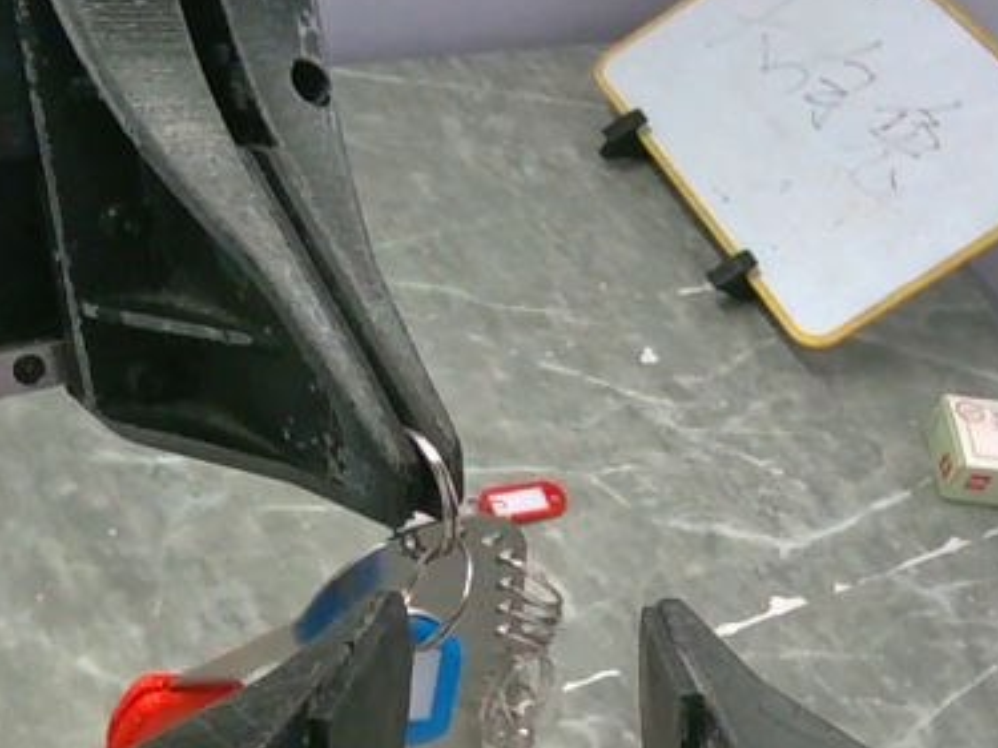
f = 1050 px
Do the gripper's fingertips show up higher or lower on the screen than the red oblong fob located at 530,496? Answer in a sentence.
In the picture, the gripper's fingertips appear lower than the red oblong fob located at 530,496.
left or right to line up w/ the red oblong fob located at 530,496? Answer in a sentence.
Relative to the end effector, the red oblong fob located at 530,496 falls on the left.
